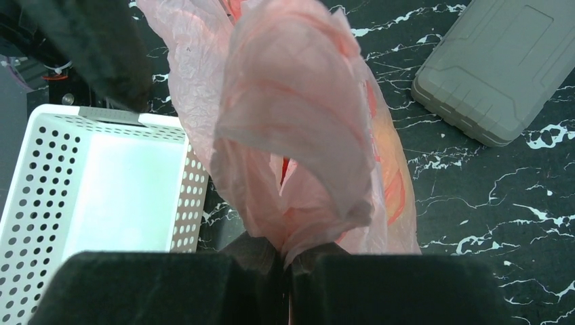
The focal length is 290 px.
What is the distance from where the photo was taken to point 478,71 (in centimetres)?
30.4

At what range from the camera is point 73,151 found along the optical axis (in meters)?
0.40

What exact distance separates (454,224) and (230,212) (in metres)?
0.27

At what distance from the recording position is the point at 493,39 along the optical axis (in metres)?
0.30

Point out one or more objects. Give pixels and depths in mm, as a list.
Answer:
- grey case (502, 61): 301 mm

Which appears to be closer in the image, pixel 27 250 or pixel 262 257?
pixel 262 257

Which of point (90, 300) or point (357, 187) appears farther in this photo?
point (357, 187)

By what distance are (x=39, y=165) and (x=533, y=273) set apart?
0.58 metres

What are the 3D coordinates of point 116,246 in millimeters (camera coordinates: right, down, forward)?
(-228, 107, 388)

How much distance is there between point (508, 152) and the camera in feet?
1.09

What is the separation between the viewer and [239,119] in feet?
0.30

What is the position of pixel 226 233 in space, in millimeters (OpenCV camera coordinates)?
(-78, 86, 371)

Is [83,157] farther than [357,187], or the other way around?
[83,157]

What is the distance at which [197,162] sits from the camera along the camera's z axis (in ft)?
1.10

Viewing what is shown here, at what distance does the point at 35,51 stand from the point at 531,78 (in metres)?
0.59

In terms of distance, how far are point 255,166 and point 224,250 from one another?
2.7 cm

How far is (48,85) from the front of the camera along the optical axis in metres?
0.44

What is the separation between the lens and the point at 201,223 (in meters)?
0.38
